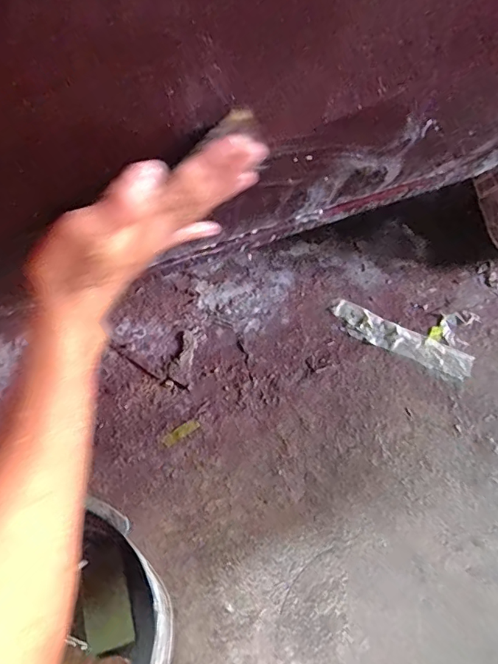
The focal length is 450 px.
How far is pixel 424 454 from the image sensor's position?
67.5cm

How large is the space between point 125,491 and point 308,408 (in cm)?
30.9

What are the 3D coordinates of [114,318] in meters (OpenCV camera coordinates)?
(-0.244, -0.024, 0.824)

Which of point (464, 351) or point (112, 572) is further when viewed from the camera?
point (464, 351)

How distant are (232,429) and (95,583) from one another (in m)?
0.29

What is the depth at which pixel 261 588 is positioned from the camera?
0.61 meters

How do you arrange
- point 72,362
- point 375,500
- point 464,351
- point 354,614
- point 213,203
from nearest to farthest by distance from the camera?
point 72,362, point 213,203, point 354,614, point 375,500, point 464,351

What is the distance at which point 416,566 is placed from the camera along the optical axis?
60.0 cm

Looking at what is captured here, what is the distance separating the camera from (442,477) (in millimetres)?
654

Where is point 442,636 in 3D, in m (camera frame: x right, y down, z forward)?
(0.237, 0.373, 0.555)

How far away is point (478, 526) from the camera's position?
0.61 m

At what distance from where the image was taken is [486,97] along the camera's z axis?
1.251 feet

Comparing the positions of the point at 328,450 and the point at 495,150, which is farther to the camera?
the point at 328,450

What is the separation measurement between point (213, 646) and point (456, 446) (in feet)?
1.42

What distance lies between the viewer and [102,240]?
30.4 cm

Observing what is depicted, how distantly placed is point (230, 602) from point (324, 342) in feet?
1.36

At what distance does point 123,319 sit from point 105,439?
0.22 m

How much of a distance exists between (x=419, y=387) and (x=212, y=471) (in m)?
0.35

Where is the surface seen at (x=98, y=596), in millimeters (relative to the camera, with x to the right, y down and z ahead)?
(-164, 288, 495)

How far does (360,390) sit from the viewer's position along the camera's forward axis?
2.405ft

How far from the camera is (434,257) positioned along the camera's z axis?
82.8cm

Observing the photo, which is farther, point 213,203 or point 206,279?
point 206,279

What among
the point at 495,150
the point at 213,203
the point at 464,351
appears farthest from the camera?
the point at 464,351
